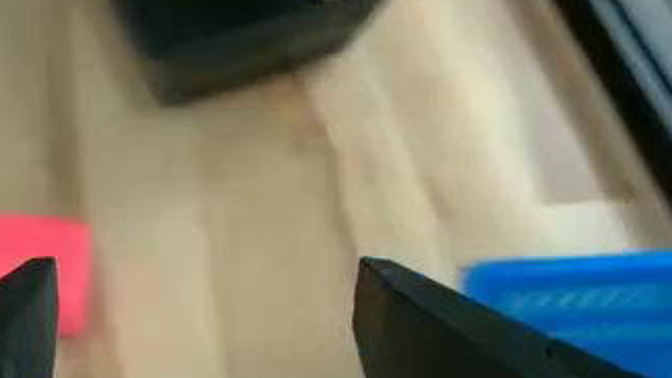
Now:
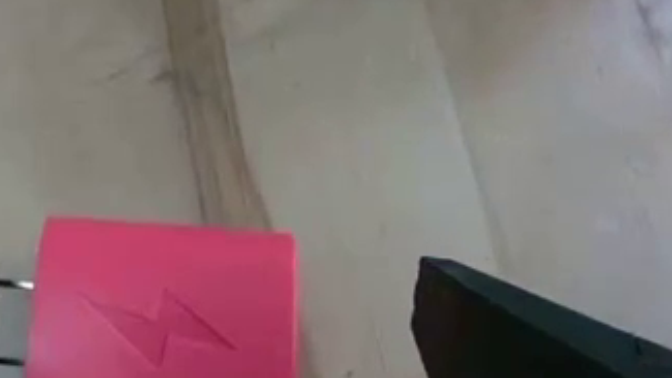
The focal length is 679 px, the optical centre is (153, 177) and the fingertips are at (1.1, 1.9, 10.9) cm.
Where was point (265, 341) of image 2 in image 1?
[72, 270]
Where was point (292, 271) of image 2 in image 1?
[89, 243]
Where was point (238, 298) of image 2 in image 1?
[61, 253]
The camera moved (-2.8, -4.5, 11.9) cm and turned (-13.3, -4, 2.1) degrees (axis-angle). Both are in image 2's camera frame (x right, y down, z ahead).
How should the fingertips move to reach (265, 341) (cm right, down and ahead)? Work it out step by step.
In image 1: (72, 270)
Lens distortion: small
Without the rotation = (72, 270) rotated by (13.3, 4, -2.1) degrees = (121, 114)
Parallax in y = 114 - 341 = -227 px
Pixels from centre = 114 - 177 = -63 px
Depth = (focal length * move down - pixels from centre * move ahead) / parallax = (679 * (-4.5) - (-63) * 11.9) / (-227) = (-3055.5 - (-749.7)) / (-227) = -2305.8 / (-227) = 10.2 cm
Right of the camera = (x - centre x) * depth / focal length = (265 - 153) * 10.2 / 679 = 1.7 cm
Down from the camera = (y - centre y) * depth / focal length = (341 - 177) * 10.2 / 679 = 2.5 cm
From the fingertips = (right, down, depth) - fingertips = (1.7, 2.5, 10.2) - (1.1, 1.9, 10.9) = (0.6, 0.6, -0.7) cm
Between the fingers? yes
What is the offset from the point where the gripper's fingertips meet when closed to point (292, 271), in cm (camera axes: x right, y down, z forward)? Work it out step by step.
In image 1: (89, 243)
Lens distortion: small
Without the rotation = (89, 243) rotated by (13.3, 4, -2.1) degrees = (136, 86)
Parallax in y = 86 - 271 = -185 px
Pixels from centre = 86 - 177 = -91 px
Depth = (focal length * move down - pixels from centre * move ahead) / parallax = (679 * (-4.5) - (-91) * 11.9) / (-185) = (-3055.5 - (-1082.9)) / (-185) = -1972.6 / (-185) = 10.7 cm
Right of the camera = (x - centre x) * depth / focal length = (292 - 153) * 10.7 / 679 = 2.2 cm
Down from the camera = (y - centre y) * depth / focal length = (271 - 177) * 10.7 / 679 = 1.5 cm
From the fingertips = (right, down, depth) - fingertips = (2.2, 1.5, 10.7) - (1.1, 1.9, 10.9) = (1.1, -0.4, -0.2) cm
Between the fingers? yes
